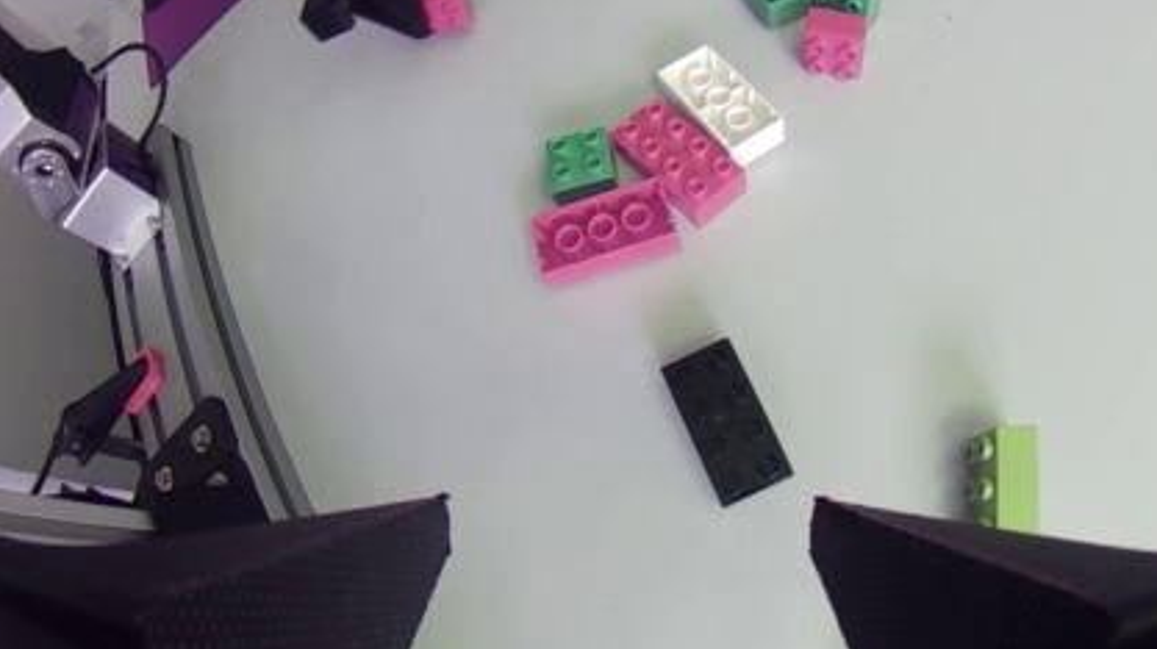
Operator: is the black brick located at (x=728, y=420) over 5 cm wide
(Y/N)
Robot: N
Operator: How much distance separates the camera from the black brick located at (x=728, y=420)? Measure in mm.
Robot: About 250 mm.
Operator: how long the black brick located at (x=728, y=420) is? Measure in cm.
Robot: Around 6.3 cm long.
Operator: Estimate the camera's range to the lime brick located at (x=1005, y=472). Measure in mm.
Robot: Looks like 210 mm.
